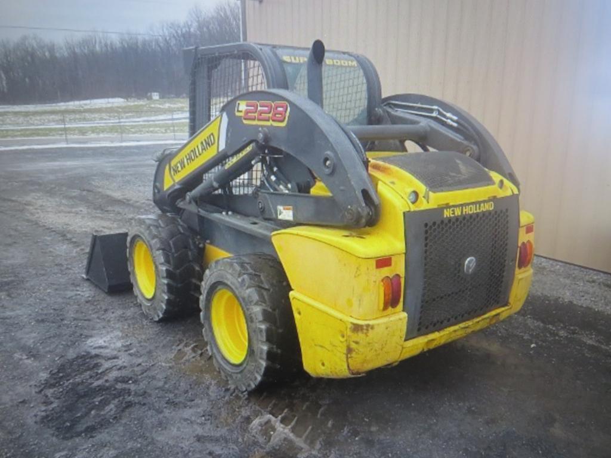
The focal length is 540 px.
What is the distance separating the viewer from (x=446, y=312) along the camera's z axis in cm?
296

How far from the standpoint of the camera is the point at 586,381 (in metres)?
3.48

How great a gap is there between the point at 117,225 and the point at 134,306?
3.55 m

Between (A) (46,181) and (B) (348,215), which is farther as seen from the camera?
(A) (46,181)

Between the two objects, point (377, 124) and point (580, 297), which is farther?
point (580, 297)

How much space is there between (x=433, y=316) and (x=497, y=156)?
139 centimetres

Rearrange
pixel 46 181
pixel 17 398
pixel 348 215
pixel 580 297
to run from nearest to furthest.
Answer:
pixel 348 215
pixel 17 398
pixel 580 297
pixel 46 181

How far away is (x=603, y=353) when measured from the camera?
389 cm

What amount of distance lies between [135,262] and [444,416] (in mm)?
2896

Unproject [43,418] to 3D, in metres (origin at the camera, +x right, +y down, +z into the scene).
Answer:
(-1.49, 1.08, 3.04)

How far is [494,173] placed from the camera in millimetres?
3342

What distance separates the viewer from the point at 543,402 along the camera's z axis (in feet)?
10.6

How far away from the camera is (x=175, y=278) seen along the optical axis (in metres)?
4.12

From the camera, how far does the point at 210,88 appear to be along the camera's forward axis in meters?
4.24

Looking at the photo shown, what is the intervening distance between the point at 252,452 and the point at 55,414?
122 cm

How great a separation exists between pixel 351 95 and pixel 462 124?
847mm

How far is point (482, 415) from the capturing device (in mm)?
3094

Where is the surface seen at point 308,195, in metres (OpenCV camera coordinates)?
(0.02, -0.19, 3.02)

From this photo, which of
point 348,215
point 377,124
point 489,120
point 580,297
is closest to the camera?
point 348,215

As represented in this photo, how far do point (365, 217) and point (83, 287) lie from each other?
360cm

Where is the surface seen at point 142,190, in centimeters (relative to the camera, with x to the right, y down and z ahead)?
(-337, -80, 1114)

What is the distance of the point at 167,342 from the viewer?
404 centimetres

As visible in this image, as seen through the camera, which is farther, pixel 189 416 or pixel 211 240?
pixel 211 240
